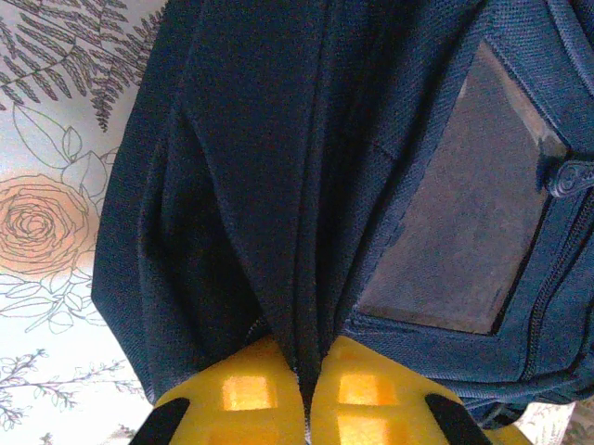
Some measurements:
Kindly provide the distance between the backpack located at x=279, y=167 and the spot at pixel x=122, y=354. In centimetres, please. 12.8
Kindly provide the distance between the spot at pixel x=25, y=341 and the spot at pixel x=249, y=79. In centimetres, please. 13.7
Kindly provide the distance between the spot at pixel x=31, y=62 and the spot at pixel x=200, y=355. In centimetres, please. 11.8
